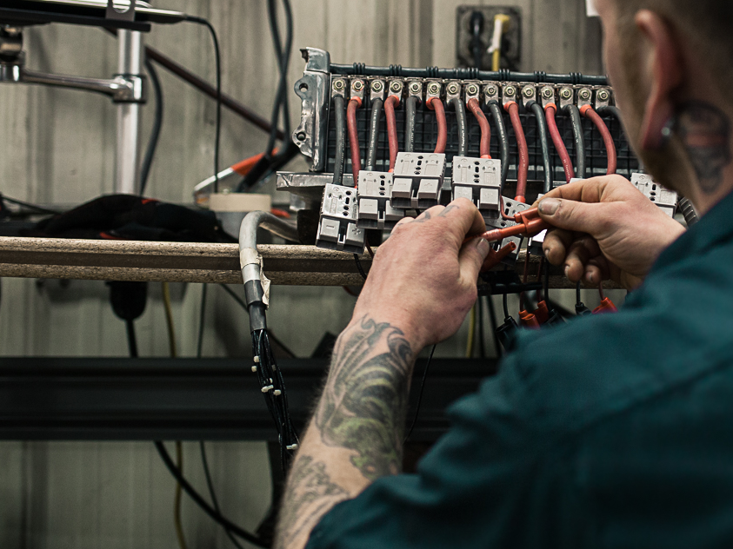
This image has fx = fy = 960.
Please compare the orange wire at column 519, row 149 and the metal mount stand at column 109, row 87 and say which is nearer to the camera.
the orange wire

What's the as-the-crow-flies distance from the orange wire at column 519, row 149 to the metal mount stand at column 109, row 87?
about 22.9 in

